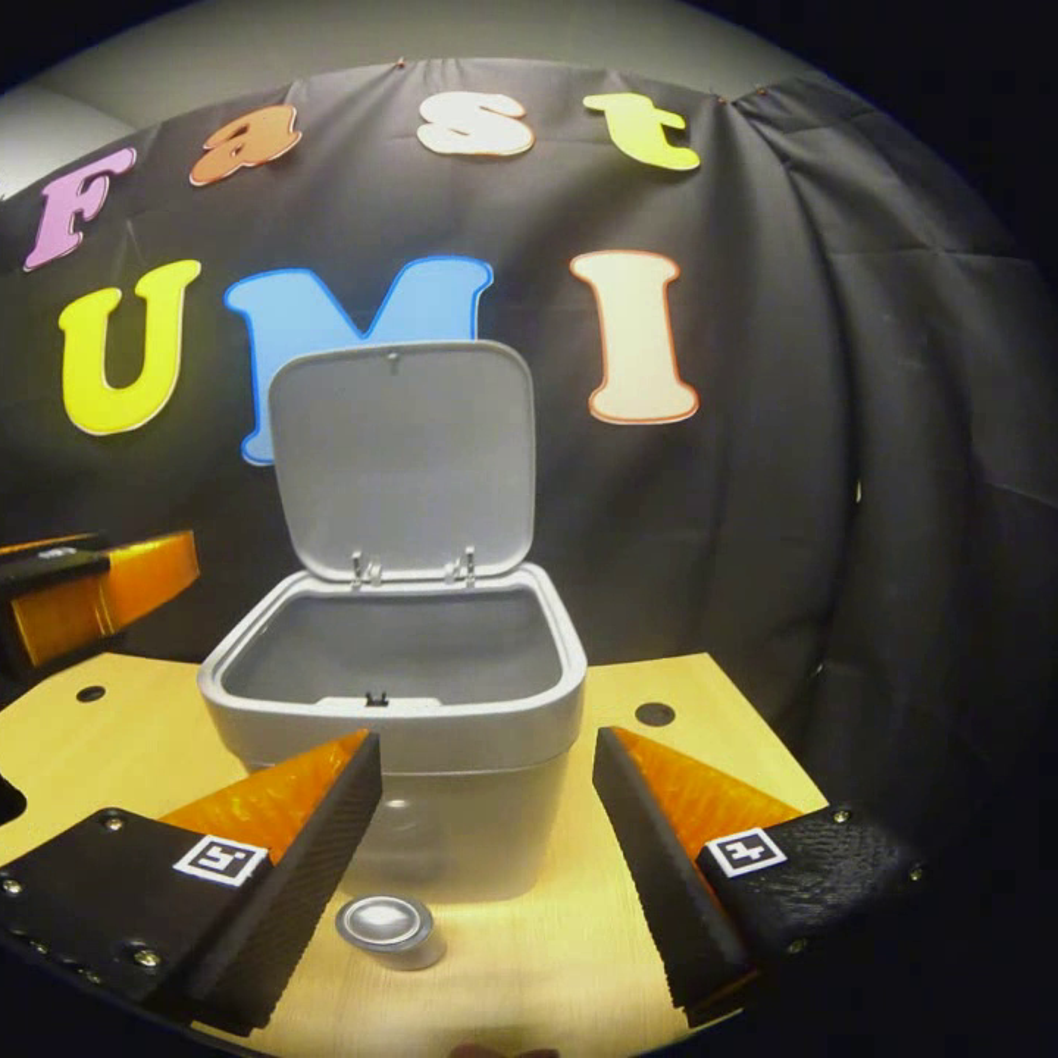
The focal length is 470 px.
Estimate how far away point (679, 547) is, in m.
0.64
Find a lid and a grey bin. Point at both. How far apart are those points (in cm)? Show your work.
Lid: pixel (403, 420), depth: about 31.7 cm
Grey bin: pixel (416, 622), depth: about 36.6 cm
Difference in the image plane: about 16.8 cm
Depth difference = 36.6 - 31.7 = 4.9 cm
Distance = sqrt(difference in the image plane^2 + depth difference^2) = sqrt(16.8^2 + 4.9^2) = 17.5 cm
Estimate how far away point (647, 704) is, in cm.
56.6
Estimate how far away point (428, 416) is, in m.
0.32
